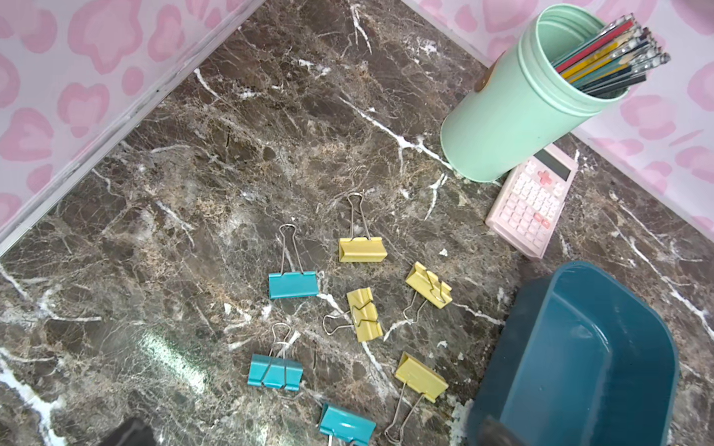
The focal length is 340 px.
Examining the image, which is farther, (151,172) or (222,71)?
(222,71)

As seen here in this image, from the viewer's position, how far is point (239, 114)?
39.7 cm

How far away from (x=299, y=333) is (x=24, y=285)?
0.263 metres

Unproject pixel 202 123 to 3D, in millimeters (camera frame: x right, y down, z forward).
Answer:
(-182, -108, 378)

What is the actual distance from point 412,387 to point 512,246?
218 millimetres

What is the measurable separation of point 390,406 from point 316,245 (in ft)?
0.585

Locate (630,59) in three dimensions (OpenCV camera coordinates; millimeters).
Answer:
(237, -134, 344)

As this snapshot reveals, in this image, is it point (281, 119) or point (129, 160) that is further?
point (281, 119)

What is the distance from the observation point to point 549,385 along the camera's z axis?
413mm

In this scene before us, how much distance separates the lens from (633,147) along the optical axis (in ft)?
1.885

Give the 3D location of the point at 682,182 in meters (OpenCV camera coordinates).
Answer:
(0.484, -0.054, 0.586)

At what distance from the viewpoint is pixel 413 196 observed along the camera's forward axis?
439 millimetres

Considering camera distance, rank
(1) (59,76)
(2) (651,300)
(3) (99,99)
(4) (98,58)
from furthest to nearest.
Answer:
1. (2) (651,300)
2. (3) (99,99)
3. (4) (98,58)
4. (1) (59,76)

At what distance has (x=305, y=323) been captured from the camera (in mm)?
346

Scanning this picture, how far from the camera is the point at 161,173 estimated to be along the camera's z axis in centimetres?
34.4

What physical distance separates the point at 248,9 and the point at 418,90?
25.2 centimetres

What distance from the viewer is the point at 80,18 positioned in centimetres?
29.1

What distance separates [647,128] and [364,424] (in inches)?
21.74

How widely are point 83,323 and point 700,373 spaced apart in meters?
0.743

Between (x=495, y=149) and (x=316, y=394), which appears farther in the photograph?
(x=495, y=149)

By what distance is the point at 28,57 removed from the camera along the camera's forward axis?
26.5cm

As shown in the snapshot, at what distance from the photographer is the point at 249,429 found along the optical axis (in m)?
0.297

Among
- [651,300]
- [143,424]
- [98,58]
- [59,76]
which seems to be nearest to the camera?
[143,424]
